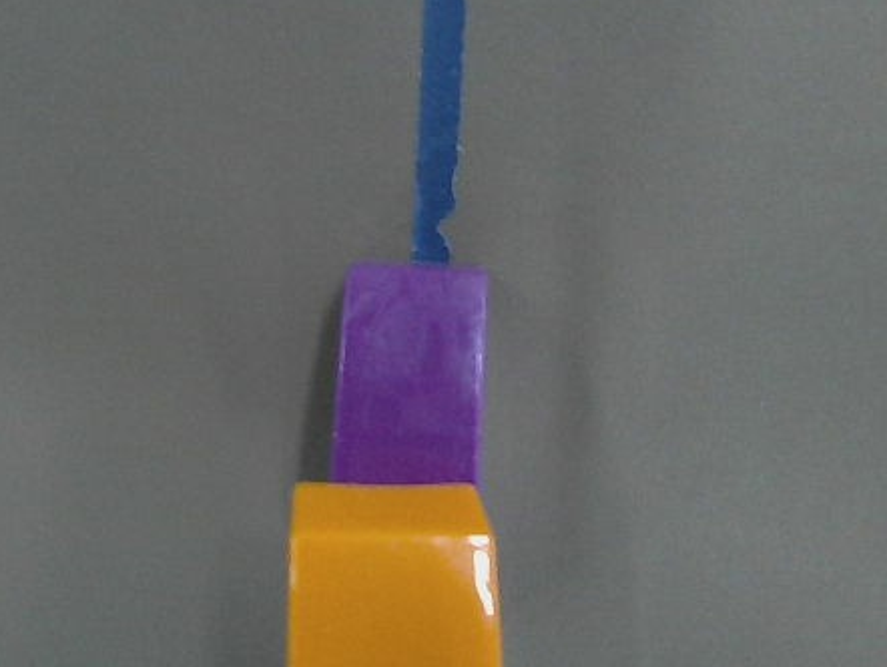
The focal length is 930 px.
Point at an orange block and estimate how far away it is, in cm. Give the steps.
Pixel: (394, 573)
Opposite edges: (289, 623), (498, 623)
Size in pixels = 498 - 289 = 209 px
Physical size ≈ 3.1 cm
Depth = focal length * physical size / size in pixels = 930 * 3.1 / 209 = 13.8 cm
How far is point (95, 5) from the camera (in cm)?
22.8
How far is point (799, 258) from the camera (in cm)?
21.2
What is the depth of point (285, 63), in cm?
22.3
